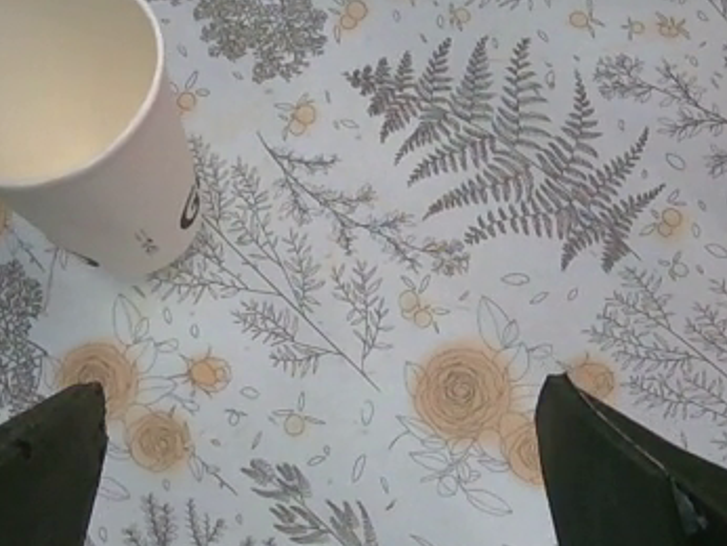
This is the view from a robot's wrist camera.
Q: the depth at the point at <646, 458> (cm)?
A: roughly 10.7 centimetres
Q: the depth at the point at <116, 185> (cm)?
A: roughly 28.2 centimetres
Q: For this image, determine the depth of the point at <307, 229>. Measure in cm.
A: roughly 39.3 centimetres
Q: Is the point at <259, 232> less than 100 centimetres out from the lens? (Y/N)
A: Y
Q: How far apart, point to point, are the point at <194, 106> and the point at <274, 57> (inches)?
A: roughly 1.8 inches
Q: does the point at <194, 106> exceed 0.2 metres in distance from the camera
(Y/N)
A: Y
